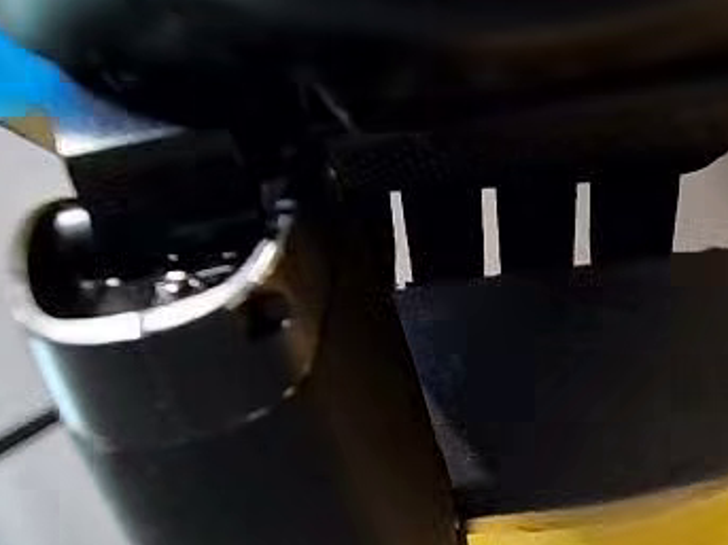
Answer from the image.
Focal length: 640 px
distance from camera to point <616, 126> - 6.1cm
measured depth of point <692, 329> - 7.3cm
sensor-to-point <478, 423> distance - 7.6cm
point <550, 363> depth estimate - 7.4cm
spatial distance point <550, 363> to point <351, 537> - 3.1cm
